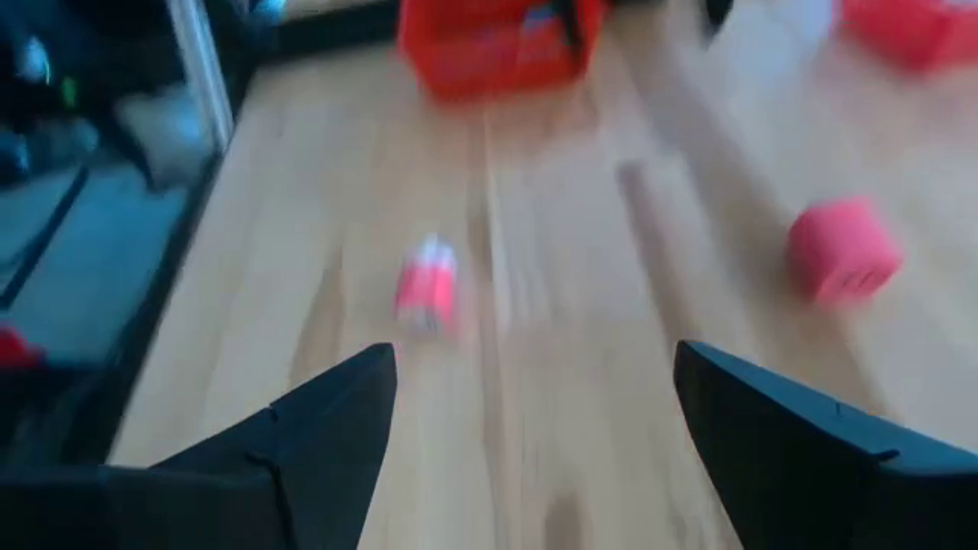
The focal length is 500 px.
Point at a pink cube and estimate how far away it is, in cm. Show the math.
Location: (844, 252)
Opposite edges: (811, 208), (867, 296)
Size in the image = √((867 − 811)² + (296 − 208)²) = 104 px
Actual size ≈ 5.1 cm
Depth = focal length × actual size / size in the image = 500 × 5.1 / 104 = 24.5 cm
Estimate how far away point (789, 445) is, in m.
0.07
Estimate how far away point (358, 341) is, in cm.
29.3
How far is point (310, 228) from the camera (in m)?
0.36
